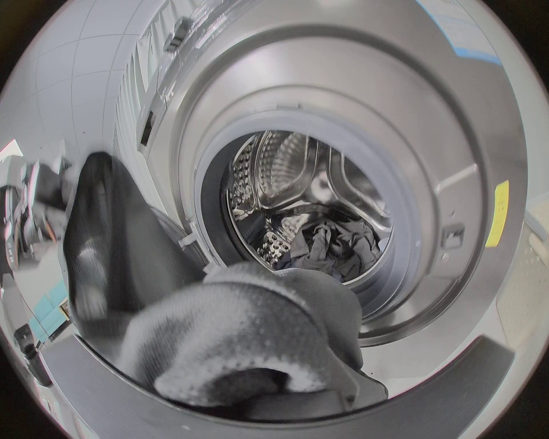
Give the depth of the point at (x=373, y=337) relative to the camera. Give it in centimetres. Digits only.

16.8

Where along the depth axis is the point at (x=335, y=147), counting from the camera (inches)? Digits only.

4.0

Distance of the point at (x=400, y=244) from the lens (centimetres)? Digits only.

10.6

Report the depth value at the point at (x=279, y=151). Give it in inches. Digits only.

17.4

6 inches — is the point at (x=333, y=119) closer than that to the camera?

yep

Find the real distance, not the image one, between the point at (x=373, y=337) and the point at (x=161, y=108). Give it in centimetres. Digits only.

50.5

